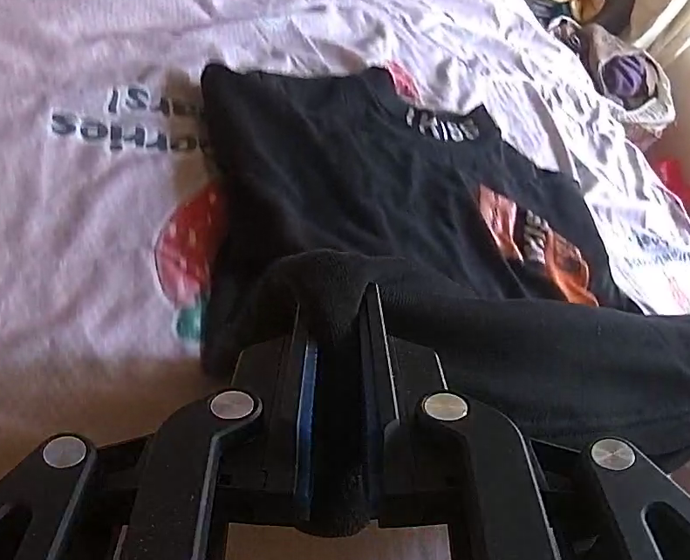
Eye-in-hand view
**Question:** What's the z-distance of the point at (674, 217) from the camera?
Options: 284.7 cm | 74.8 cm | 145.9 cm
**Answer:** 74.8 cm

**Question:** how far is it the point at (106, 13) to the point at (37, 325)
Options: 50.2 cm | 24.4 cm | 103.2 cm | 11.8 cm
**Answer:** 24.4 cm

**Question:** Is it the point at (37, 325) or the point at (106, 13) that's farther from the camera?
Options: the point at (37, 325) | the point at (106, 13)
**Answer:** the point at (106, 13)

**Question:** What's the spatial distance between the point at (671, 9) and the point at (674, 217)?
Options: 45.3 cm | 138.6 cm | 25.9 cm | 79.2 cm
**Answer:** 138.6 cm

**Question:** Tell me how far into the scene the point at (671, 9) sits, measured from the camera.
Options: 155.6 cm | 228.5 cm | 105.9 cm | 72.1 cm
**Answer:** 155.6 cm

